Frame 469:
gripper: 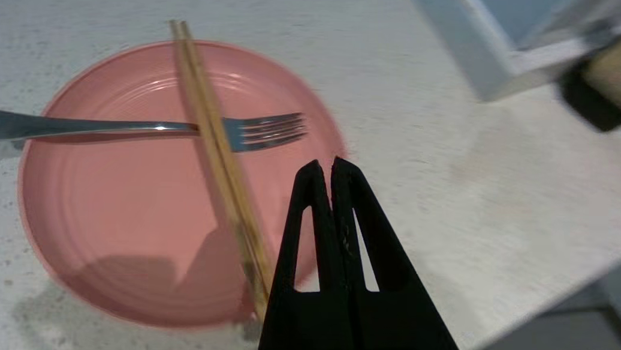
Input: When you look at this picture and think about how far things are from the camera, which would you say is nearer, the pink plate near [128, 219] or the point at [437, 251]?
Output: pink plate near [128, 219]
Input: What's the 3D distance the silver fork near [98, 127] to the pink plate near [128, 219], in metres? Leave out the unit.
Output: 0.064
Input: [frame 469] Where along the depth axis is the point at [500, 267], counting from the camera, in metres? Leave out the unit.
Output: 0.299
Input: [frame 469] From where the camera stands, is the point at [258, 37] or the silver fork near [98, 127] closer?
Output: silver fork near [98, 127]
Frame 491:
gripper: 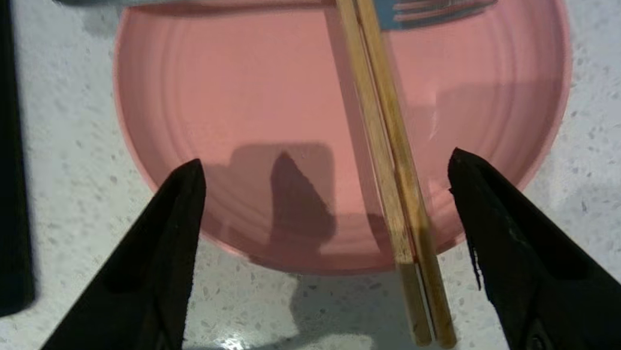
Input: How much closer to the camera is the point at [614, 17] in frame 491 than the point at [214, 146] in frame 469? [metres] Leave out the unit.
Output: 0.071
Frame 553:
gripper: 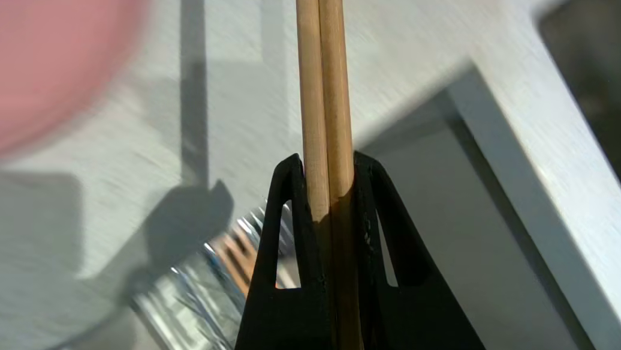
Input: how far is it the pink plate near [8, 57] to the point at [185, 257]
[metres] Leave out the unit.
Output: 0.131
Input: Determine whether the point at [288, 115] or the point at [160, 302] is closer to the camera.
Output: point at [160, 302]
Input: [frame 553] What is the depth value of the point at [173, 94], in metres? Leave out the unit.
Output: 0.221
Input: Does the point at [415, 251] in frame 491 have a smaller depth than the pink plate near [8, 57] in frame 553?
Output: Yes.
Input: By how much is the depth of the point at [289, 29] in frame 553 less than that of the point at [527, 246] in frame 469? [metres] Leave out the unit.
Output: 0.054
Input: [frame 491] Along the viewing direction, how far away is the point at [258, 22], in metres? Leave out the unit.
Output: 0.207
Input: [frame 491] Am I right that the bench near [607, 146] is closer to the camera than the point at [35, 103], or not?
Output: Yes.
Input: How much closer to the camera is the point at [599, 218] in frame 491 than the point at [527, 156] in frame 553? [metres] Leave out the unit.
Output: 0.174
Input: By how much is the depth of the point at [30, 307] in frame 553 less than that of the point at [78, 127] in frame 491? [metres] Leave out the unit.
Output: 0.043
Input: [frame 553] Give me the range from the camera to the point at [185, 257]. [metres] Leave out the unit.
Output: 0.207
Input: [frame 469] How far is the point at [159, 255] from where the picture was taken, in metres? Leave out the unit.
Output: 0.243
